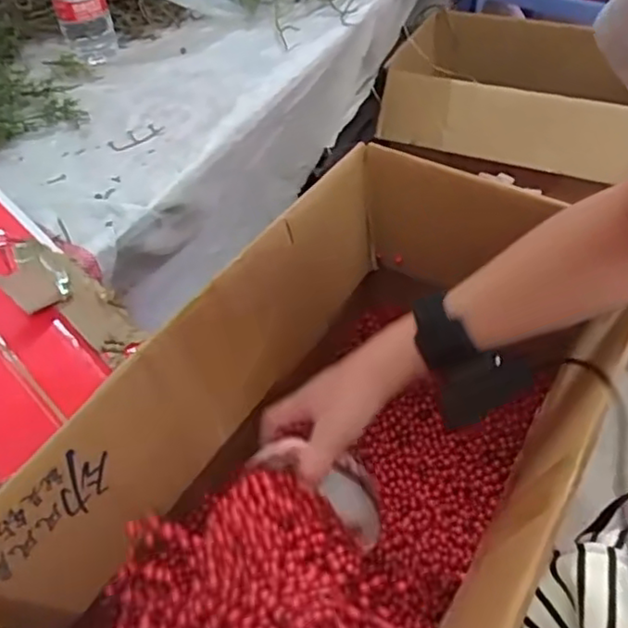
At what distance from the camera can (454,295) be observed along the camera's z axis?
1.400ft

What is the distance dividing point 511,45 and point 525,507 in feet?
3.43

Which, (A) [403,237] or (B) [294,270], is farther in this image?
(A) [403,237]

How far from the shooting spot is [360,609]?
42.3 centimetres

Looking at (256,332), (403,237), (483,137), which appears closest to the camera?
(256,332)

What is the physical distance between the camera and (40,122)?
72.1cm

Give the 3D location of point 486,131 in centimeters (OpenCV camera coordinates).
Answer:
(31.3, -33.2, 115.6)

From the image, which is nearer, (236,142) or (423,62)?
(236,142)

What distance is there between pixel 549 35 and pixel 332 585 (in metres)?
1.12

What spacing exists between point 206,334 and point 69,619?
19.9 centimetres

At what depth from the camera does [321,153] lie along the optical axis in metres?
1.08

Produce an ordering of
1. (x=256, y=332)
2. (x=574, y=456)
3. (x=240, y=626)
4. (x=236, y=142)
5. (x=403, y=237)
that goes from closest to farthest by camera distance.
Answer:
(x=574, y=456) < (x=240, y=626) < (x=256, y=332) < (x=403, y=237) < (x=236, y=142)

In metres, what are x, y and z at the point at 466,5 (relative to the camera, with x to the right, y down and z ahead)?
(0.335, -0.680, 1.374)

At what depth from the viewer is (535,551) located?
0.33 m

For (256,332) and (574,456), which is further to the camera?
(256,332)

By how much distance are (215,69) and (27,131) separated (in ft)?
0.79

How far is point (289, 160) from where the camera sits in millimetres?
1029

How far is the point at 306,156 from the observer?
106.3 centimetres

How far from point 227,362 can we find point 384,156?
22.9 centimetres

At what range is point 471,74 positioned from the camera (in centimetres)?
113.8

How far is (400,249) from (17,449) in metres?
0.36

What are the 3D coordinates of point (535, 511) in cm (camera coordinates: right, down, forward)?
(11.9, 10.5, 36.3)

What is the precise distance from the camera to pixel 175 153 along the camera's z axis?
2.214 feet
